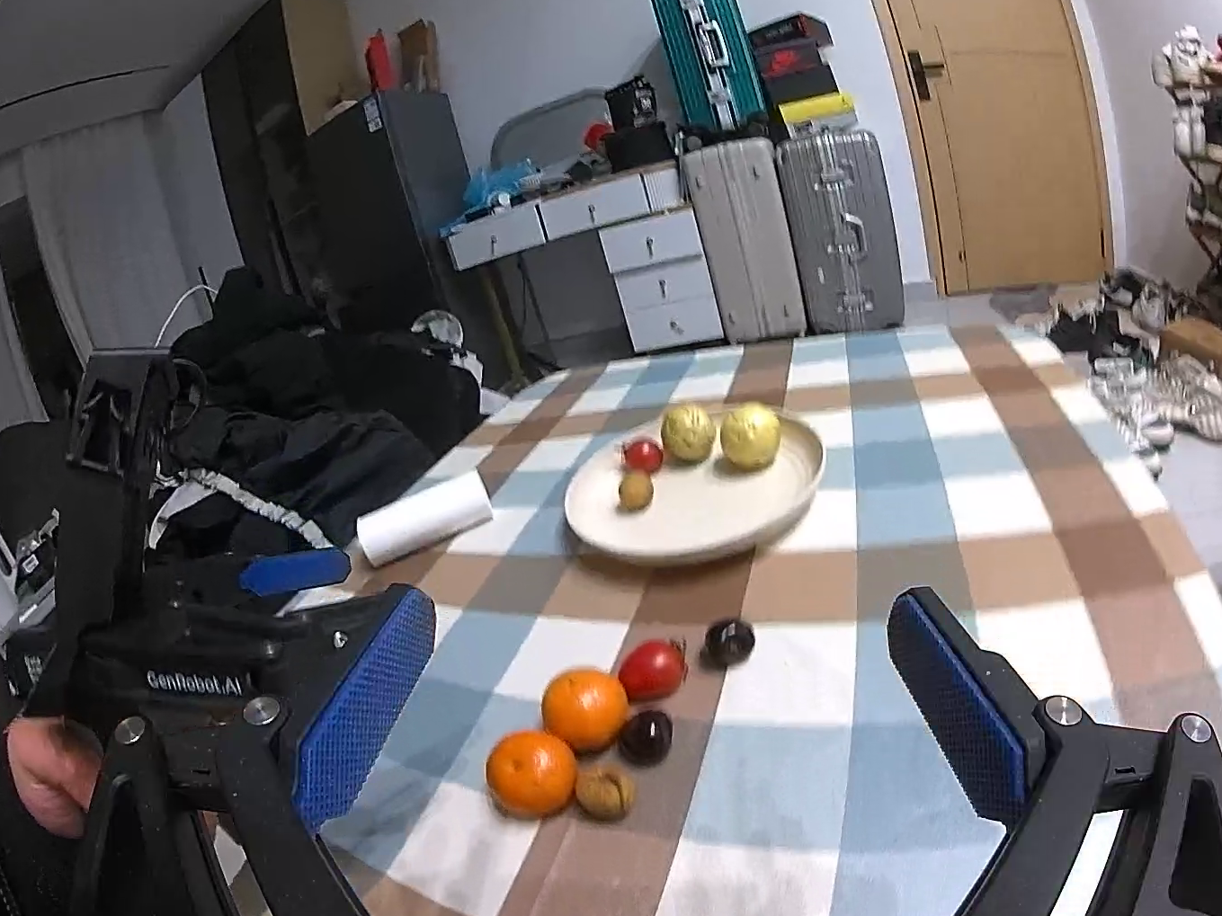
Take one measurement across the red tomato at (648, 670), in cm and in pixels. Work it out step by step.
Physical size ~ 3.6 cm
Endpoints: (617, 675), (686, 664)
Apparent size = sqrt((686 - 617)**2 + (675 - 664)**2) = 70 px
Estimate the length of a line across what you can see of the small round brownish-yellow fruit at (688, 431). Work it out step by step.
Physical size ~ 5.0 cm
Endpoints: (688, 404), (688, 463)
Apparent size = 463 - 404 = 59 px
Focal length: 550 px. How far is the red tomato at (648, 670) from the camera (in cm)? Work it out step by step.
Distance from the camera = focal length * physical size / apparent size = 550 * 3.6 / 70 = 28.3 cm
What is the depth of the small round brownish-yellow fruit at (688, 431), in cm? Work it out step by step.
Distance from the camera = focal length * physical size / apparent size = 550 * 5.0 / 59 = 46.6 cm
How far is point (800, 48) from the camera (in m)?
1.581
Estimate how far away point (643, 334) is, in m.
2.128
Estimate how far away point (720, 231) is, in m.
1.840
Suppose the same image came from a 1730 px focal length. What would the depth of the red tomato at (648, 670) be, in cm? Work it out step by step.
Distance from the camera = focal length * physical size / apparent size = 1730 * 3.6 / 70 = 89.0 cm
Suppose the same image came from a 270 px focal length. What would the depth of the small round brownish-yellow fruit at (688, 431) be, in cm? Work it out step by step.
Distance from the camera = focal length * physical size / apparent size = 270 * 5.0 / 59 = 22.9 cm
